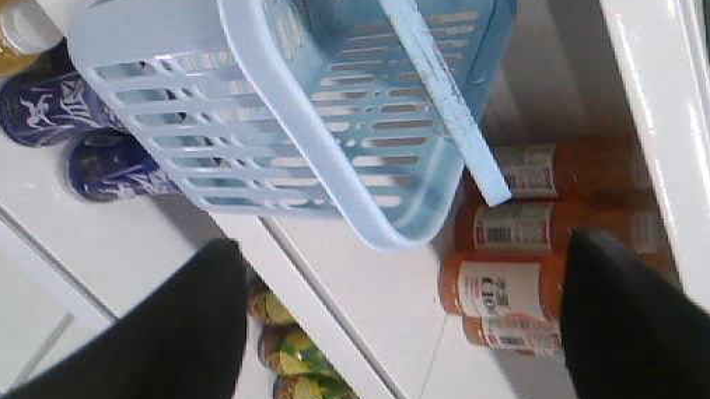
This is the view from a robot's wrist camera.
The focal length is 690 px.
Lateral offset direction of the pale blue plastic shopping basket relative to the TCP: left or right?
left
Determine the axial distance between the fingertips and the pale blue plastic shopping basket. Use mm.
430mm
